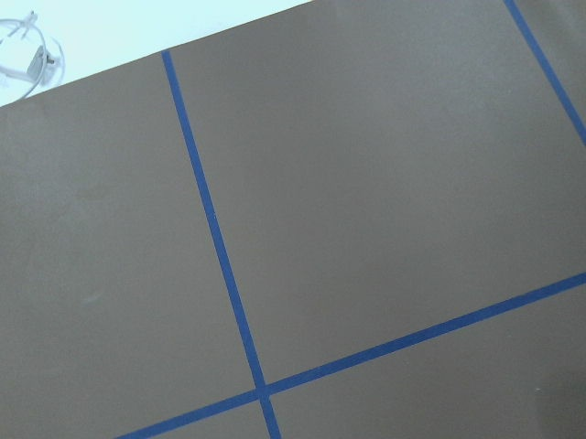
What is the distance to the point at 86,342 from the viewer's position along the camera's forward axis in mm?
436

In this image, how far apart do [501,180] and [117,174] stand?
0.417 m

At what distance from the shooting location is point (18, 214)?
475 mm

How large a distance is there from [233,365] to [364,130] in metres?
0.284

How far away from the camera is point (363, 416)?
401 mm

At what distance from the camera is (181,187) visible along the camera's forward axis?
469mm

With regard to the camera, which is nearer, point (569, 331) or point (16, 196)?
point (569, 331)

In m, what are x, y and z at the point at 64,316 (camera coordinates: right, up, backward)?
(-0.239, -0.100, -0.444)

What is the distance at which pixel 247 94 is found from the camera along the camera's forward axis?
0.490 metres

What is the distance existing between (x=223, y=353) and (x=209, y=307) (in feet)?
0.157

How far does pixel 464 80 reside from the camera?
0.475 metres

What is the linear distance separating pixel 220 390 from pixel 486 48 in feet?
1.541

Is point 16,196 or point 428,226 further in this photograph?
point 16,196

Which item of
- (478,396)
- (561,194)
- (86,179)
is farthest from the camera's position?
(86,179)

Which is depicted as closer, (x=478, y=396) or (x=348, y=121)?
(x=478, y=396)

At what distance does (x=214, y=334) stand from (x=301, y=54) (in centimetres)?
33.0

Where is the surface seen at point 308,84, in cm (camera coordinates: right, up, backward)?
(1.7, 15.7, -48.7)

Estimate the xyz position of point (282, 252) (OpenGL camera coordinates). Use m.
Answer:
(-0.011, -0.033, -0.444)

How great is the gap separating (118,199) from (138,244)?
5.8 centimetres

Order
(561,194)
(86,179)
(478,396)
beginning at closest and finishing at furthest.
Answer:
(478,396)
(561,194)
(86,179)

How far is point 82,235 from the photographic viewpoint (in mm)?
464

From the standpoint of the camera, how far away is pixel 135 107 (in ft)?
1.629

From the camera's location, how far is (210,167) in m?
0.472
